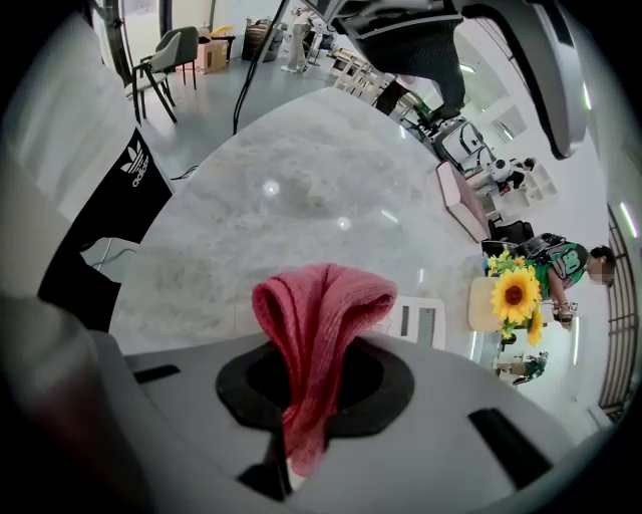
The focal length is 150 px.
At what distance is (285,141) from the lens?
0.168 meters

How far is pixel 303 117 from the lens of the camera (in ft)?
0.642

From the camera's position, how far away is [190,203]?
11.1 centimetres

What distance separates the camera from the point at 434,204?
26.6 centimetres

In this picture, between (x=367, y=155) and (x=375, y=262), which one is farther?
(x=367, y=155)

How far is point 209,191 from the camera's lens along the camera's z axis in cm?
12.0

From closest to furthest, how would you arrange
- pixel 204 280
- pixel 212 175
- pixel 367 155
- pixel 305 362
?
pixel 305 362, pixel 204 280, pixel 212 175, pixel 367 155

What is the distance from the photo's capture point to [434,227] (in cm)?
24.1

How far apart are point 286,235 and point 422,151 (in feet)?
1.534

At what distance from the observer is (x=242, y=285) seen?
0.114 meters

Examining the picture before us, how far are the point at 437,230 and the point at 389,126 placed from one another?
0.933 ft

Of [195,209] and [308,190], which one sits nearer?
[195,209]

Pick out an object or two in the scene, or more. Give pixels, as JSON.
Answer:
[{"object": "red cloth", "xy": [319, 322]}]

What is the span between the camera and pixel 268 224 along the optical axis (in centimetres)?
13.4

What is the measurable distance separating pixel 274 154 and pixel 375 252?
6.53 inches

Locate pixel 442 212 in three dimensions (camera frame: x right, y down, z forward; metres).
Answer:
(0.270, -0.081, 0.274)

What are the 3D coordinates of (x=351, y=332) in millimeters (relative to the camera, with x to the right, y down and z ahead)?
(18, 47, 78)

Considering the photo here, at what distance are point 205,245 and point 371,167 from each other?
0.241m
